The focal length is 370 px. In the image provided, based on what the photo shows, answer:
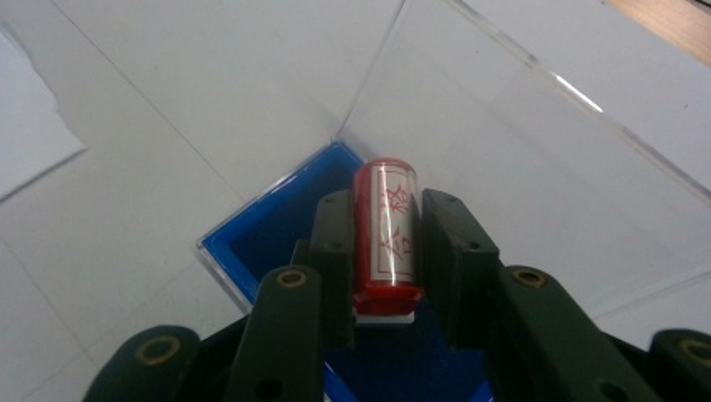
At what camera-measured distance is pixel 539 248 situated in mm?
194

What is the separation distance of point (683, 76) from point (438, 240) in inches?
11.43

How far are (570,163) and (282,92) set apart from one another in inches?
6.95

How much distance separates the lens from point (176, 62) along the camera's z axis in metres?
0.215

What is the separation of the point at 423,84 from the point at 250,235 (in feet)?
0.432

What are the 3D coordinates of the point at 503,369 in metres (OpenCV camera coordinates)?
(0.028, 0.032, 0.068)

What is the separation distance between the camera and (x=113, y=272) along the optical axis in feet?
0.546

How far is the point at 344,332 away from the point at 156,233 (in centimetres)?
13.5

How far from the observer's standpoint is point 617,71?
25.2 cm

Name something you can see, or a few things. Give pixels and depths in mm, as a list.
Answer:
- blue ink pad tray [275, 226]: 167 mm
- red cylindrical stamp [386, 226]: 97 mm

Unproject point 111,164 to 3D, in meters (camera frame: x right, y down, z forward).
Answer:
(-0.125, -0.018, 0.186)

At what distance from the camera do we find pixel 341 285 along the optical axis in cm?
7.8

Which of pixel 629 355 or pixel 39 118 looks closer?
pixel 629 355

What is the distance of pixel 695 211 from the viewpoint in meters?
0.214

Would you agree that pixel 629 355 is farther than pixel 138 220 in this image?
No

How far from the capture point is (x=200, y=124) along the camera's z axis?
20.0 centimetres

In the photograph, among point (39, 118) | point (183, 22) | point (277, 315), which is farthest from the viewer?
point (183, 22)

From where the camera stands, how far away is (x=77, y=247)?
169 mm
